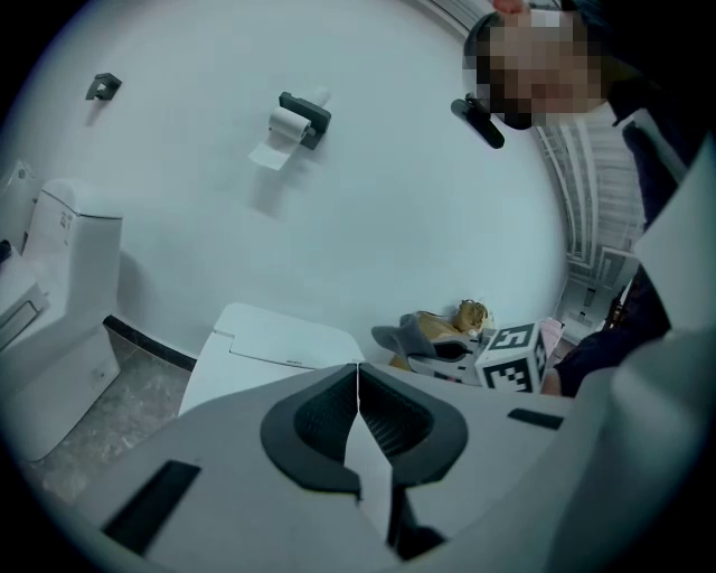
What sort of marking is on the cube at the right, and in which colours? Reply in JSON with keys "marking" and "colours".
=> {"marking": "square blocky code-like patterns", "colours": ["black", "white"]}
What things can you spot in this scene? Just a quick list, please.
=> Toilets, toilet paper, wall holder, gripper jaws, marker cube, a person
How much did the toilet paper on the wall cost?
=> The photo can't tell me what the toilet paper cost.
If I'm looking through this camera, how far away is the lid @ [269, 347]?
=> Estimated at 0.333 m.
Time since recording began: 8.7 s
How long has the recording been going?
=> 8.7 s
